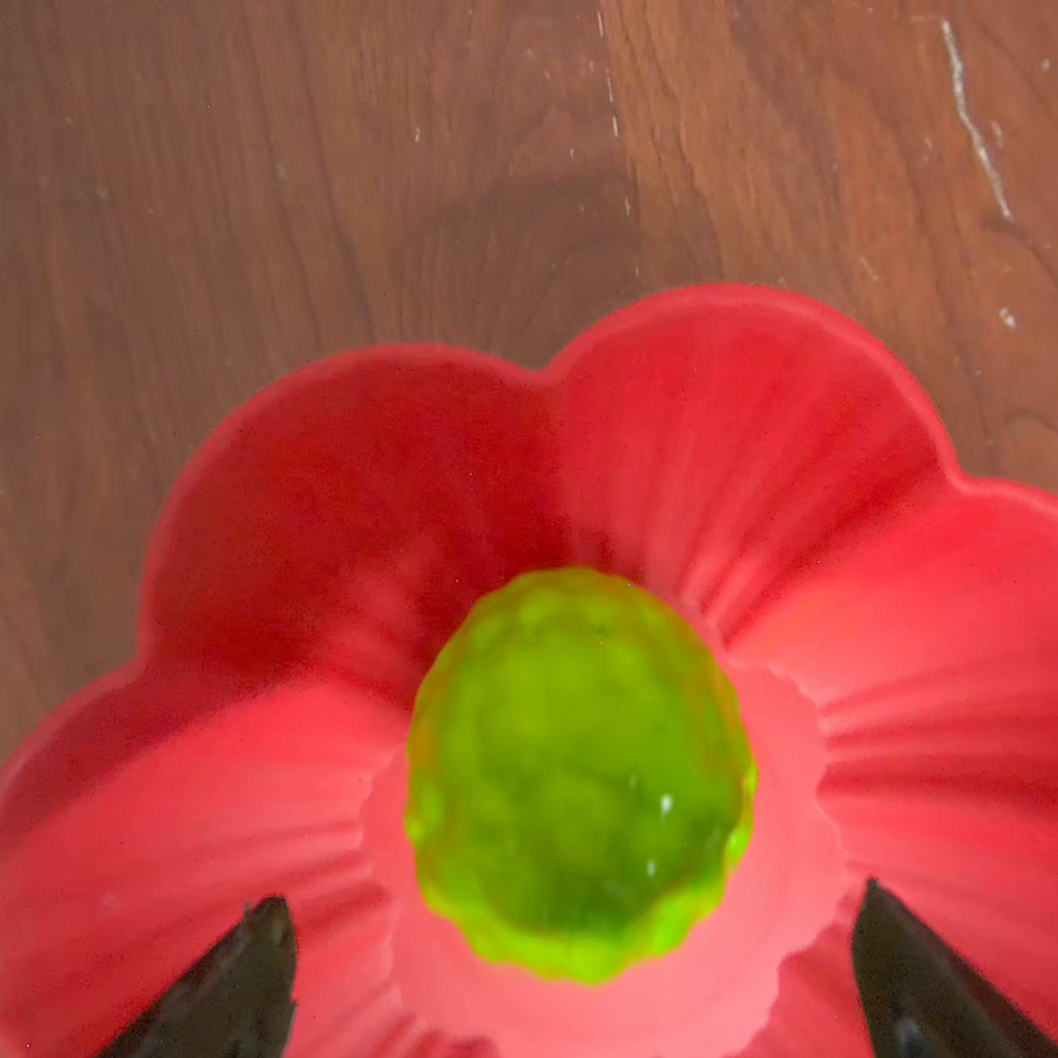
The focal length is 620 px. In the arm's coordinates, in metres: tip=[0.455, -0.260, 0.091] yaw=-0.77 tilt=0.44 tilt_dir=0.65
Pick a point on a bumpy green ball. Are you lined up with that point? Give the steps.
Bumpy green ball: at (580, 778)
Where the gripper would land: (571, 895)
Error right in the picture: about 0.002 m
Error up in the picture: about 0.018 m
Picture right, in the arm's axes = (cos(yaw), sin(yaw)) = (cos(-0.77), sin(-0.77)) = (0.718, -0.696)
Picture up, in the arm's axes = (-sin(yaw), cos(yaw)) = (0.696, 0.718)
Move = error right * picture right + error up * picture up = 0.002 * (0.718, -0.696) + 0.018 * (0.696, 0.718) = (0.014, 0.012) m
Target = tip + move = (0.455, -0.260) + (0.014, 0.012) = (0.469, -0.248) m
Length of the move = sqrt(0.014^2 + 0.012^2) = 0.018 m
Lined up (within 0.02 m)? 0.018 < 0.02, so yes
